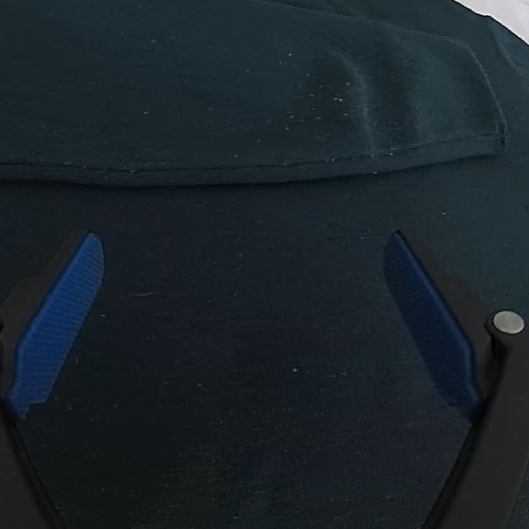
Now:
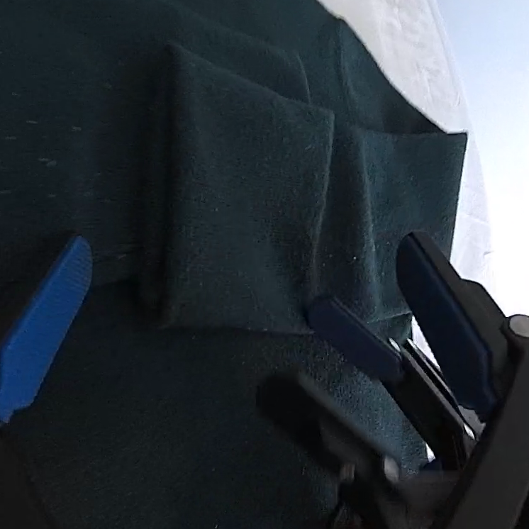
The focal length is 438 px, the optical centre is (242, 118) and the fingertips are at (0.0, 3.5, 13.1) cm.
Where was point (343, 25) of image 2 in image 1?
[491, 20]
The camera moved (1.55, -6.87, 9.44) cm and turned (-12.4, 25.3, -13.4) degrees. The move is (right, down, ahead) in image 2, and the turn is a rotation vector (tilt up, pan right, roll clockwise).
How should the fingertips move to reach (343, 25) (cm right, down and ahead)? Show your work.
Match in image 1: (491, 20)
Lens distortion: noticeable, but triangulation still works here
With the camera's turn undone = (491, 20) rotated by (12.4, -25.3, 13.4) degrees = (307, -29)
Shift in y = -29 − 25 = -54 px
Pixels from centre = -29 − 118 = -147 px
Depth = (focal length × move down − pixels from centre × move ahead) / shift = (438 × (-6.87) − (-147) × 9.44) / (-54) = (-3009.06 − (-1387.68)) / (-54) = -1621.38 / (-54) = 30.0 cm
Right of the camera ≈ 7.2 cm
Down from the camera ≈ -6.5 cm
From the fingertips = (right, down, depth) − fingertips = (7.2, -6.5, 30.0) − (0.0, 3.5, 13.1) = (7.2, -10.0, 16.9) cm
Is that point where the fingertips would close? no
